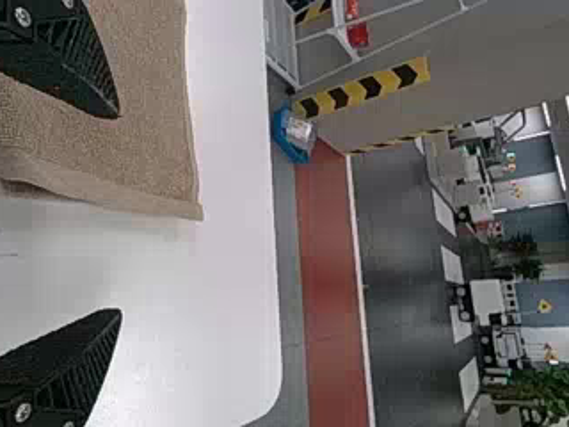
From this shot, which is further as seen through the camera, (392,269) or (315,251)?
(392,269)

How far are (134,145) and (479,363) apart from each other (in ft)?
27.965

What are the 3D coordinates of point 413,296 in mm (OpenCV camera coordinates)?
(1396, 899, 4237)

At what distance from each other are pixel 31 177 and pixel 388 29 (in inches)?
89.21

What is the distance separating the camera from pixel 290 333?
2.001 meters

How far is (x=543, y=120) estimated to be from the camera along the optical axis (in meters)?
11.109

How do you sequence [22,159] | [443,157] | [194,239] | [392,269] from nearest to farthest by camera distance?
[22,159] < [194,239] < [392,269] < [443,157]

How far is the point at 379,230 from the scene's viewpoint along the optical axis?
366.6cm

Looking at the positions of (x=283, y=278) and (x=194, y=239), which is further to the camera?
(x=283, y=278)

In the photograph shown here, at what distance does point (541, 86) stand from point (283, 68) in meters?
1.431

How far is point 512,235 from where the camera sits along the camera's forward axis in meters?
12.251

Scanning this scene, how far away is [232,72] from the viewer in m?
0.423

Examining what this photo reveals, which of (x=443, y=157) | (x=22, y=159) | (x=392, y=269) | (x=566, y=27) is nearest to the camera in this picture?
(x=22, y=159)

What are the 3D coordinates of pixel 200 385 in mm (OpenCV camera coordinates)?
(-68, 138, 308)

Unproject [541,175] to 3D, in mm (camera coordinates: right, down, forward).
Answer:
(7512, -1121, 11452)

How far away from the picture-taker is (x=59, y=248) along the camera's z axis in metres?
0.229

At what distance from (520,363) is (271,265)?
948.3 centimetres

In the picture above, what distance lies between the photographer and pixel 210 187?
0.363m

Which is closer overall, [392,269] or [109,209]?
[109,209]

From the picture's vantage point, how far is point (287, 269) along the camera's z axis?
207.2 cm

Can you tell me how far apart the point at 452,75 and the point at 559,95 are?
29.79 inches

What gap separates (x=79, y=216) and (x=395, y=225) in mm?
4105

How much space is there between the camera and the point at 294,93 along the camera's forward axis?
2.367m
